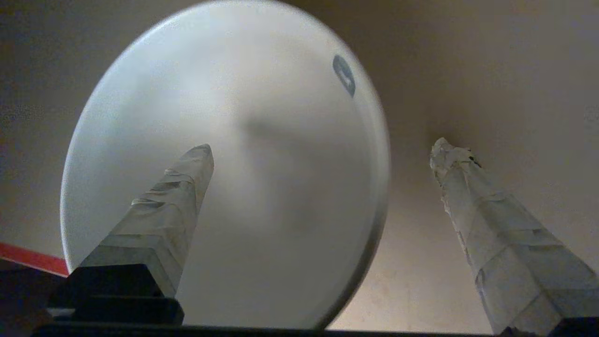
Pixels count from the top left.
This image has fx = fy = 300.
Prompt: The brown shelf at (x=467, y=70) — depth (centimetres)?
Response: 13.0 cm.

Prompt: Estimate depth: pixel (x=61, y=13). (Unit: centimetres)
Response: 22.3 cm.

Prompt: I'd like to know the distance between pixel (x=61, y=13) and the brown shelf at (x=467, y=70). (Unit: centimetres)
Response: 28.0 cm.

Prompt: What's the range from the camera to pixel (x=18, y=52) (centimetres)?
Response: 23.4 cm.

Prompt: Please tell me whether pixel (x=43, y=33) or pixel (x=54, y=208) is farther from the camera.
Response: Pixel (x=43, y=33).

